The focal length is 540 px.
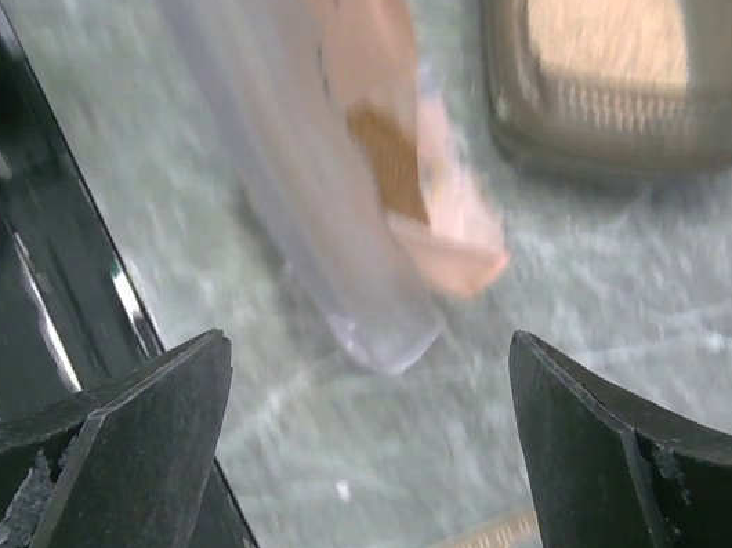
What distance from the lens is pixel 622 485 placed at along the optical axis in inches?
2.94

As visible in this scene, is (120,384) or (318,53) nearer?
(120,384)

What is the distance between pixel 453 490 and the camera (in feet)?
1.405

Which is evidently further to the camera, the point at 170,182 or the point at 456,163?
the point at 170,182

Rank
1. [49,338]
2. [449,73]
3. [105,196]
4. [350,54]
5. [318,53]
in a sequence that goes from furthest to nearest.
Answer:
1. [449,73]
2. [105,196]
3. [49,338]
4. [318,53]
5. [350,54]

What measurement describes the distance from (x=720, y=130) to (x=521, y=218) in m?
0.179

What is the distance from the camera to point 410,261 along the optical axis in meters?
0.280

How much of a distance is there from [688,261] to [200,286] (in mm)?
445

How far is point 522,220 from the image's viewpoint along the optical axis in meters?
0.489

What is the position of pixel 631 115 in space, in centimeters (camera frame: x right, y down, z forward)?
(22.2, -13.2, 44.1)

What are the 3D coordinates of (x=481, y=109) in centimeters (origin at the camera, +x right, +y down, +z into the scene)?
(10.9, -15.5, 50.9)

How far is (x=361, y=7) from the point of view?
22.4 centimetres

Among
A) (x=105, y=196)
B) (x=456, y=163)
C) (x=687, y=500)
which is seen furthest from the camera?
(x=105, y=196)

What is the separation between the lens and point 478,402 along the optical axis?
447 mm

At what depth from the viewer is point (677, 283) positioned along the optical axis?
49.6cm

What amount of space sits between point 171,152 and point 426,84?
0.860 feet

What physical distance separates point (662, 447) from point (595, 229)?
1.532 ft

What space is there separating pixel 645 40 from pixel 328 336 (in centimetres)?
43.8

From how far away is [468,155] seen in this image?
0.496 m

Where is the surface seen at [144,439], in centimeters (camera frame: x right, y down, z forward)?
(-4.0, 3.0, 9.8)

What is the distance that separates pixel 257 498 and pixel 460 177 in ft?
0.926

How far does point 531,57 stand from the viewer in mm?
428

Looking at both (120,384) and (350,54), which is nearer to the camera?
(120,384)
